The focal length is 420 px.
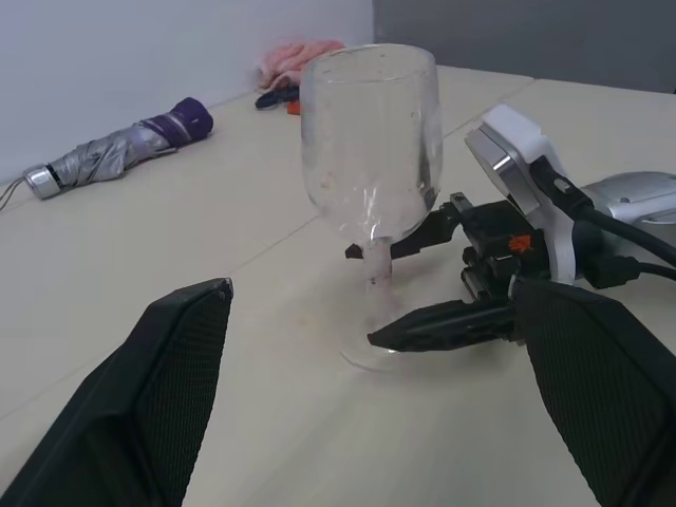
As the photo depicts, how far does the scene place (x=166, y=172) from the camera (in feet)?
1.71

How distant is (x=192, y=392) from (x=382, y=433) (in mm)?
175

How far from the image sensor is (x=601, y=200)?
0.683ft

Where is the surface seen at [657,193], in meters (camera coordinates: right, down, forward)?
(0.161, -0.031, 0.208)

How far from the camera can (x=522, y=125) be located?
0.650 feet

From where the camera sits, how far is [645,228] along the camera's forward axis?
20.3 cm

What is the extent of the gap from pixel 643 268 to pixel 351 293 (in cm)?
18.3

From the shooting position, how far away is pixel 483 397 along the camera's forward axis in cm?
23.6

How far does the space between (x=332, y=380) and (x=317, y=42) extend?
2.287 ft

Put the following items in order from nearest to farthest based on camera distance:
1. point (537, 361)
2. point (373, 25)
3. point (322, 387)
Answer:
point (537, 361), point (322, 387), point (373, 25)

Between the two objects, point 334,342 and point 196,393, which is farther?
point 334,342

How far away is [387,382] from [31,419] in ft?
0.73

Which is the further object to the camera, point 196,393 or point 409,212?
point 409,212

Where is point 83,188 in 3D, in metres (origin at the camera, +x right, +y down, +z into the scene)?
(-0.314, -0.081, 0.507)

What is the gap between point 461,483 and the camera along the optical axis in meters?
0.20

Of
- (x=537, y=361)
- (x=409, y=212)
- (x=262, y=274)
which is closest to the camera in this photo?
(x=537, y=361)

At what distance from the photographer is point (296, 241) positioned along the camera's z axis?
37.9cm

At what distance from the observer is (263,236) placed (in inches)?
15.41

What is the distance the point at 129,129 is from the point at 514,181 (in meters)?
0.51

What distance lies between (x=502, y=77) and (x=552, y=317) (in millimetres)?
728

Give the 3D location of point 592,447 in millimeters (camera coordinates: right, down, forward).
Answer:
(45, 34, 73)

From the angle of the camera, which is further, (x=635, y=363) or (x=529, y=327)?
(x=529, y=327)

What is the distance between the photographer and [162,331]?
70 mm
